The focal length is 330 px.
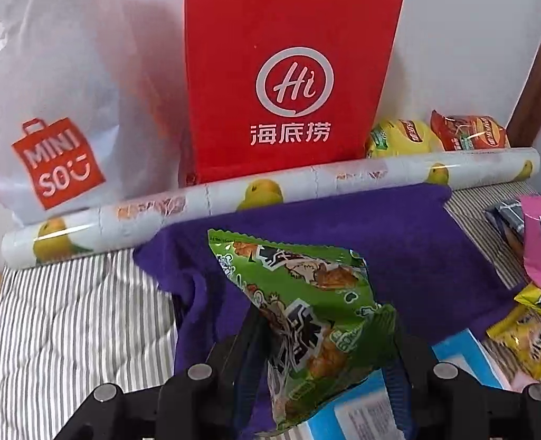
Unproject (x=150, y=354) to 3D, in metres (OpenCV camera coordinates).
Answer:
(-0.115, 0.121, 0.268)

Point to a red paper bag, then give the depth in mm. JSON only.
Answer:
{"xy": [285, 77], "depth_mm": 314}

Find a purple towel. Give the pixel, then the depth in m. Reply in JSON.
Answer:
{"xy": [379, 251], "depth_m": 0.353}

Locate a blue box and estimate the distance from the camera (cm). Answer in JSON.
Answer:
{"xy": [369, 426], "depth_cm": 17.4}

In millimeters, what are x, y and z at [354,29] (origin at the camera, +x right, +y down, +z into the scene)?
(80, -199, 287)

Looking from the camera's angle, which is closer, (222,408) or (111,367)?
(222,408)

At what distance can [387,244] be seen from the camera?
14.15 inches

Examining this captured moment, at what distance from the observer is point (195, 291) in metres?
0.284

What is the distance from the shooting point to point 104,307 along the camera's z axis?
0.299 m

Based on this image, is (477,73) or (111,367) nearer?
(111,367)

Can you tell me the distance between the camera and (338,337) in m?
0.081

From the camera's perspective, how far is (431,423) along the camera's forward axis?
0.184ft

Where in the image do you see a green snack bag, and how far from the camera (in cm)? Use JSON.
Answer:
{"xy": [311, 310], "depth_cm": 8.7}

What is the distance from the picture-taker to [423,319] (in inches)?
11.30

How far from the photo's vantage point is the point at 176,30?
0.343 meters

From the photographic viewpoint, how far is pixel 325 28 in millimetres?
281

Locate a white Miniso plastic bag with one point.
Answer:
(52,93)

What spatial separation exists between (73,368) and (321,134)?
0.375 meters

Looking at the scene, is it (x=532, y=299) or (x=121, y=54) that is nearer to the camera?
(x=532, y=299)

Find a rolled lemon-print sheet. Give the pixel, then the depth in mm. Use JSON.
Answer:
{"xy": [273, 190], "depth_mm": 349}

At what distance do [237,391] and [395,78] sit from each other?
520mm

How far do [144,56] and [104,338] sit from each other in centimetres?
32.8

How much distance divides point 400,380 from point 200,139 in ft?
1.070
